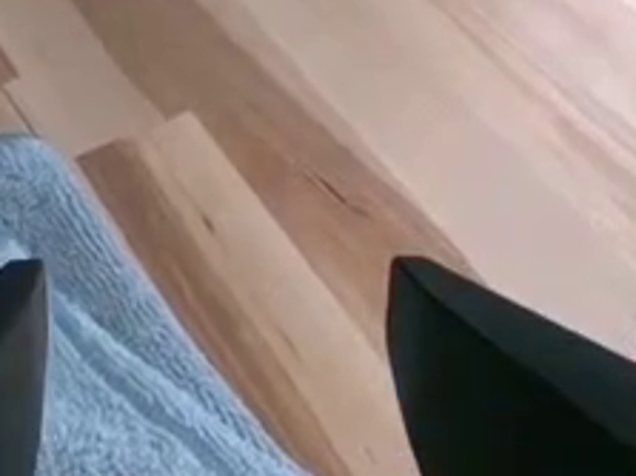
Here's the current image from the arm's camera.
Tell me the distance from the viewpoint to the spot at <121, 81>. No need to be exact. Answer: 12 inches
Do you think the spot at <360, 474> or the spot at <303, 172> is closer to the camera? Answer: the spot at <360, 474>
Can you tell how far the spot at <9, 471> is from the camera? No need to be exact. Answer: 3 inches
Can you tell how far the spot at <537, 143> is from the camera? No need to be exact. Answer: 13 inches
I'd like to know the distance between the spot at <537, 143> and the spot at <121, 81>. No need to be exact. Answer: 6 inches
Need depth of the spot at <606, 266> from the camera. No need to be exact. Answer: 12 inches
